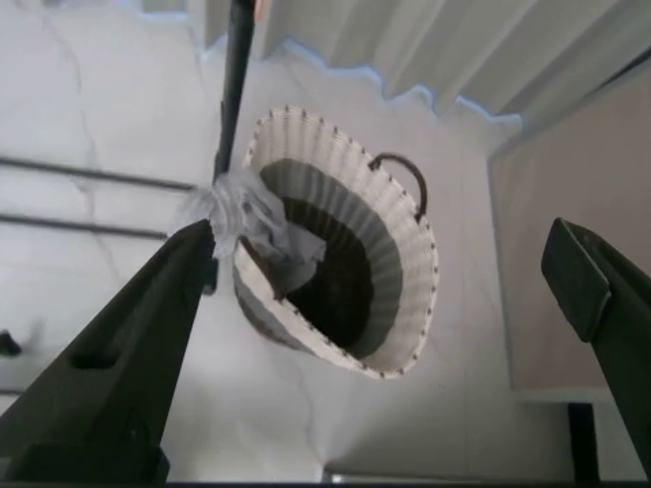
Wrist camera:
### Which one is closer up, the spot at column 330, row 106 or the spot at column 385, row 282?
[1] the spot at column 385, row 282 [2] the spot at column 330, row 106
[1] the spot at column 385, row 282

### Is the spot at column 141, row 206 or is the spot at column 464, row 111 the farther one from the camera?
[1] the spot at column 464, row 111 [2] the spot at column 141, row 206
[1] the spot at column 464, row 111

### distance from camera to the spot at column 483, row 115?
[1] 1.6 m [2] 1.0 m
[1] 1.6 m

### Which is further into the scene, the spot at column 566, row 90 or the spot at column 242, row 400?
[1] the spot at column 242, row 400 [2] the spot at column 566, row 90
[2] the spot at column 566, row 90

